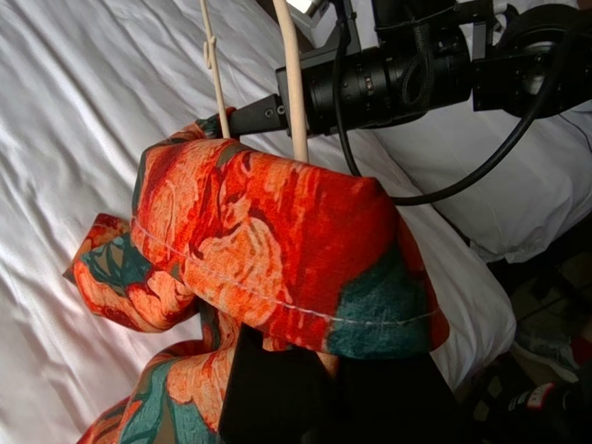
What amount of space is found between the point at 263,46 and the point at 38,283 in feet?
1.809

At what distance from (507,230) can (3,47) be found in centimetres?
111.3

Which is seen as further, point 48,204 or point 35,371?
point 48,204

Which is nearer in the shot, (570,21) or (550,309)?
(570,21)

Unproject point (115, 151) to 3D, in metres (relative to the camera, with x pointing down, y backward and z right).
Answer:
(-0.086, -0.530, -0.221)

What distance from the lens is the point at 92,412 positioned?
365 millimetres

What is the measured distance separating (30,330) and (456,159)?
1.044 metres

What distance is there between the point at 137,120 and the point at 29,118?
4.94 inches

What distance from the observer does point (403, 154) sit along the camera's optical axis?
1.227 metres

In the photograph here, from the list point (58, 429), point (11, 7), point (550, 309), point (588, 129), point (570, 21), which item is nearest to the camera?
point (570, 21)

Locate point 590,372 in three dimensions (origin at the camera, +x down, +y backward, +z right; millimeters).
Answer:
(159, -480, 309)

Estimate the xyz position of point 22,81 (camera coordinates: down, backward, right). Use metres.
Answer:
(-0.172, -0.524, -0.334)

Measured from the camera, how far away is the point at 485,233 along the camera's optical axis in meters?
1.188

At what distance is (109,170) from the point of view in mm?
515

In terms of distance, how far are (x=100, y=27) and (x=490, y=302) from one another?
703 mm

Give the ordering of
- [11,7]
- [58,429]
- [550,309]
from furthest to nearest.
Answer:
[550,309]
[11,7]
[58,429]

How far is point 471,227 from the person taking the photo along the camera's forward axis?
1.201 meters

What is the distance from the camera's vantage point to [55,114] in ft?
1.710

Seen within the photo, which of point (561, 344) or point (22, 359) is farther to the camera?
point (561, 344)

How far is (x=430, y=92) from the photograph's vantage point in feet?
1.011

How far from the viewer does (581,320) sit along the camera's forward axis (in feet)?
4.761

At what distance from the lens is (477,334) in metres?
0.637

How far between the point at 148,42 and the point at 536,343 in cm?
140.2
